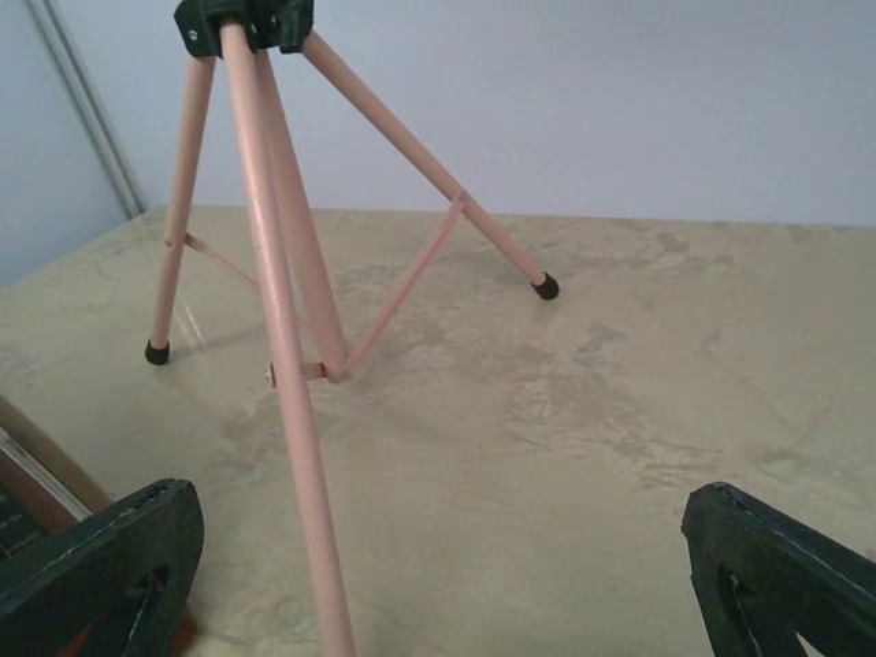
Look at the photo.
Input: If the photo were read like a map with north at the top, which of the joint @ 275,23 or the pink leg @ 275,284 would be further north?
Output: the joint
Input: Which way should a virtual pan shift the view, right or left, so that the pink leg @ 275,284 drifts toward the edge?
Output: right
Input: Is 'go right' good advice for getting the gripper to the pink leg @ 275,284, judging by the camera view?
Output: no
